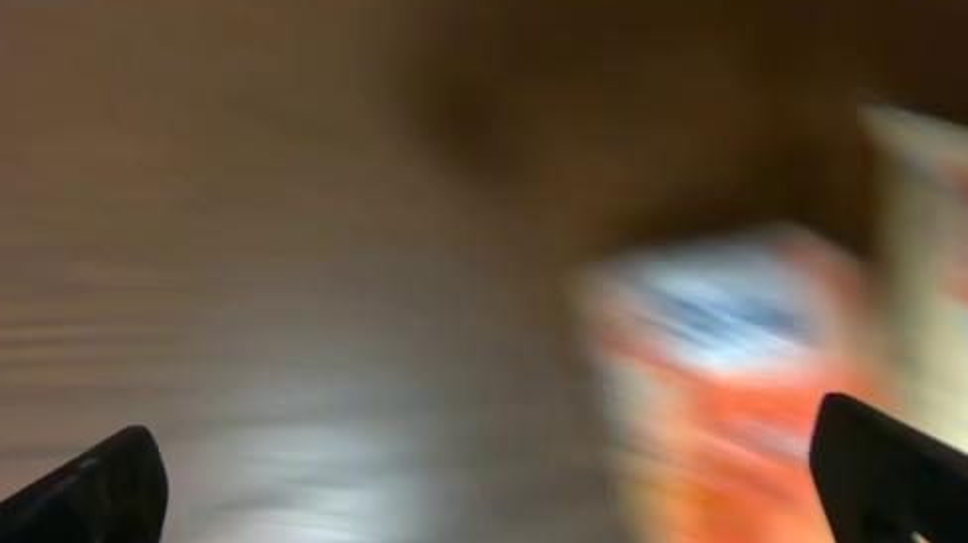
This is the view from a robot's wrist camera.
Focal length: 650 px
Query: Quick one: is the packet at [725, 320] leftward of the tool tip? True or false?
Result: False
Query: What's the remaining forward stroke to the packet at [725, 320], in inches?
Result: Approximately 2.5 in
